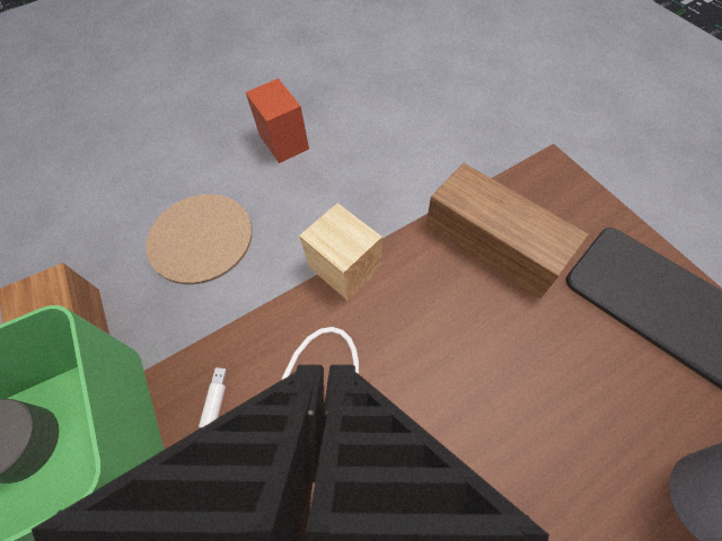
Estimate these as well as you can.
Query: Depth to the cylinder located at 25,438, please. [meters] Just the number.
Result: 0.282
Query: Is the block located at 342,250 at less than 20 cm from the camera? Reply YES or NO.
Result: NO
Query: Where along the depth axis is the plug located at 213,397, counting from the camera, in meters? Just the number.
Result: 0.311
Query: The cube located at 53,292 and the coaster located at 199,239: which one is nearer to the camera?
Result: cube
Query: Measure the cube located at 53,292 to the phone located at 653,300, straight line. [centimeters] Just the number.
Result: 45.9
